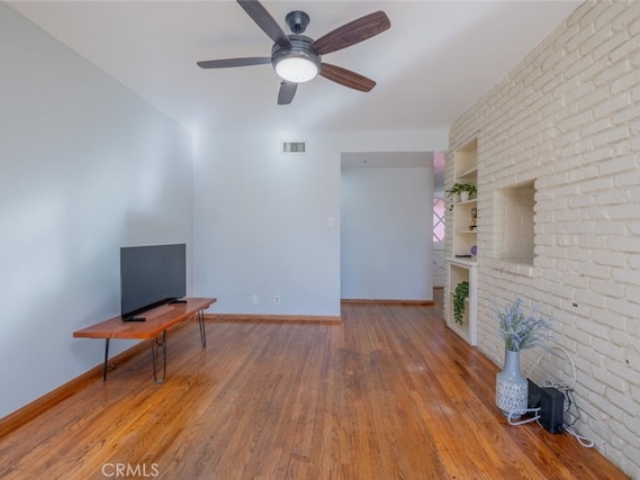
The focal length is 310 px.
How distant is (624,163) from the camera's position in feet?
5.15

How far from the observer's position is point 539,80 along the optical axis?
2250 millimetres

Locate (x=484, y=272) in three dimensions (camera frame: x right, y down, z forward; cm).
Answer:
(166, 33, 314)

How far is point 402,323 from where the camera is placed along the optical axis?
14.1 feet

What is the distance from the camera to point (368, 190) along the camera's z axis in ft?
18.4

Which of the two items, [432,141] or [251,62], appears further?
[432,141]

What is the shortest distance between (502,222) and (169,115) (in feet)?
12.7

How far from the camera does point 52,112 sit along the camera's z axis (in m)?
2.23

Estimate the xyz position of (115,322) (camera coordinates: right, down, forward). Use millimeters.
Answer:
(-1714, 689, 2595)

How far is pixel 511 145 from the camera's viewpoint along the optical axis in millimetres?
2641

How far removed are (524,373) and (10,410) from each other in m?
3.55

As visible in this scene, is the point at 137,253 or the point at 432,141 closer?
the point at 137,253

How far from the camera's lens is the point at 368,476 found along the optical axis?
5.09ft

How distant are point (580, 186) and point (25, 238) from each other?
353 centimetres

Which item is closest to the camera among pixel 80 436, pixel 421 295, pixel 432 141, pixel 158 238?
pixel 80 436

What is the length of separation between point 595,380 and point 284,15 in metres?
2.84

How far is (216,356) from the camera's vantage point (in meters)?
3.07

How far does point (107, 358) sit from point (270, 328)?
181 cm

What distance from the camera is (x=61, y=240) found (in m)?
2.32

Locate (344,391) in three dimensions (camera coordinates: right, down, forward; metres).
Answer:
(0.19, 1.17, 2.38)

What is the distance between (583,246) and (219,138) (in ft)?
13.8

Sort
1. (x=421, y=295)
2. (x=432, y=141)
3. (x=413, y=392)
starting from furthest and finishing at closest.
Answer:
(x=421, y=295)
(x=432, y=141)
(x=413, y=392)

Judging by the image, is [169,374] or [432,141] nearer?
[169,374]
